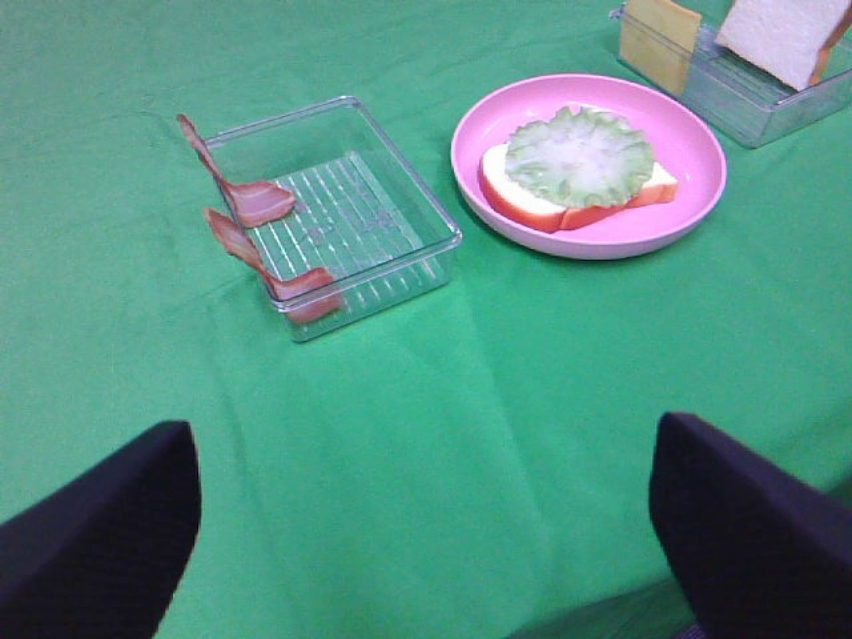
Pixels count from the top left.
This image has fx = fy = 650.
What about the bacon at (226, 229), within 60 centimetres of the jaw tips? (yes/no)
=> Yes.
